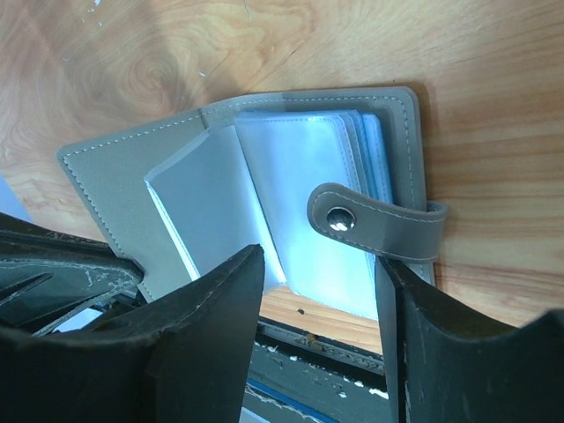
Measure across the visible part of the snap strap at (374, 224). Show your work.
Actual size: about 4.6 cm
Endpoints: (306, 211), (441, 237)
Size in pixels = sqrt((441 - 306)^2 + (237 - 211)^2) = 137 px
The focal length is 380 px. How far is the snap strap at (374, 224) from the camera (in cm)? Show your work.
Depth = focal length * actual size / size in pixels = 380 * 4.6 / 137 = 12.8 cm
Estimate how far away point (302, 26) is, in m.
0.13
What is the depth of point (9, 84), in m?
0.34
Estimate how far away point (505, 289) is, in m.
0.14
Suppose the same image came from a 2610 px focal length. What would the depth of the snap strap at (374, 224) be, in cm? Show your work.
Depth = focal length * actual size / size in pixels = 2610 * 4.6 / 137 = 87.6 cm
